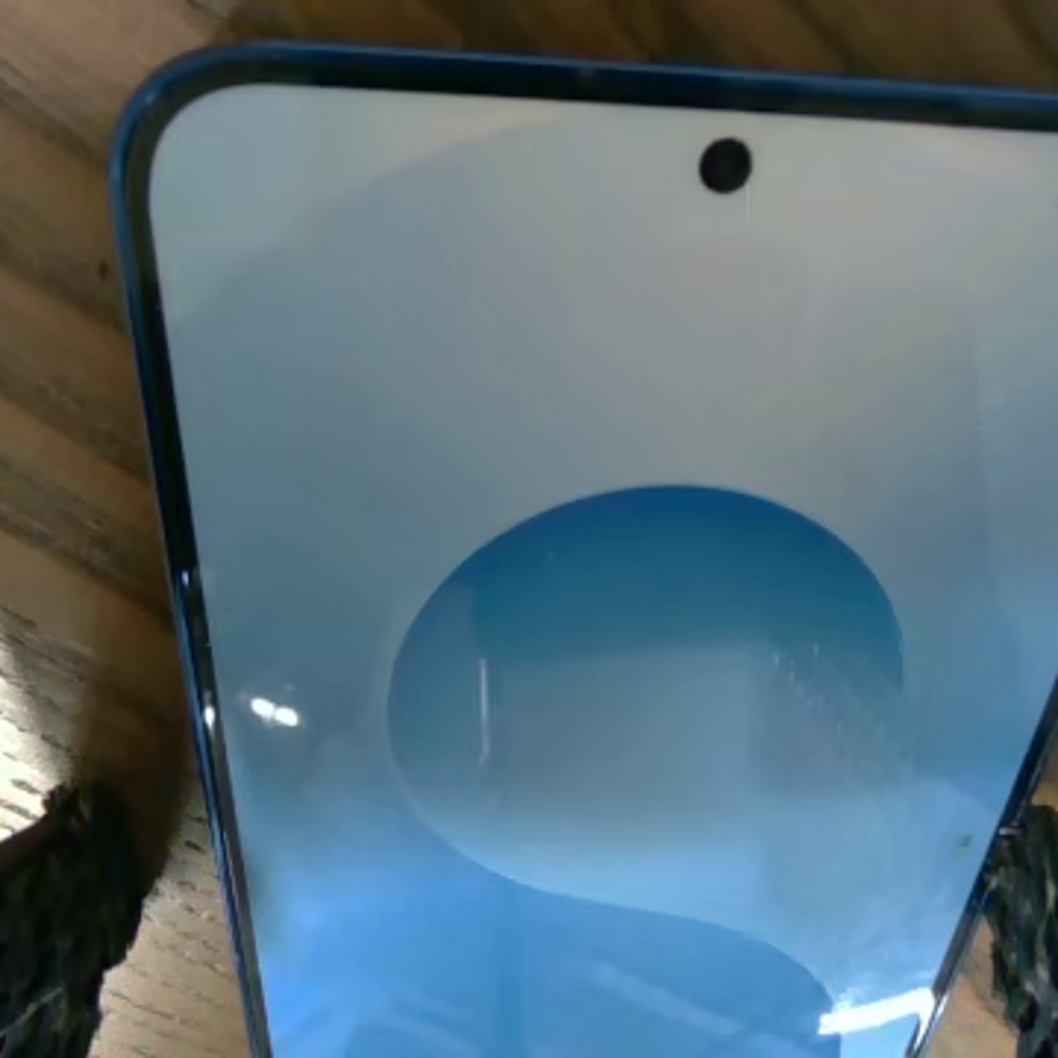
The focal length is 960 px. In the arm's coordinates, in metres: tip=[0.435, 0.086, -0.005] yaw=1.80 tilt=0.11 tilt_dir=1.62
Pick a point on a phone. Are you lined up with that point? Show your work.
Phone: at (677, 368)
Where the gripper would land: (552, 859)
Error right in the picture ≈ 0.009 m
Error up in the picture ≈ 0.051 m
Picture right, in the arm's axes = (cos(yaw), sin(yaw)) = (cos(1.80), sin(1.80)) = (-0.227, 0.974)
Picture up, in the arm's axes = (-sin(yaw), cos(yaw)) = (-0.974, -0.227)
Move = error right · picture right + error up · picture up = 0.009 · (-0.227, 0.974) + 0.051 · (-0.974, -0.227) = (-0.052, -0.003) m
Target = tip + move = (0.435, 0.086) + (-0.052, -0.003) = (0.383, 0.083) m
Distance to move = √((-0.052)² + (-0.003)²) = 0.052 m
Lined up (within 0.02 m)? 0.052 ≥ 0.02, so no
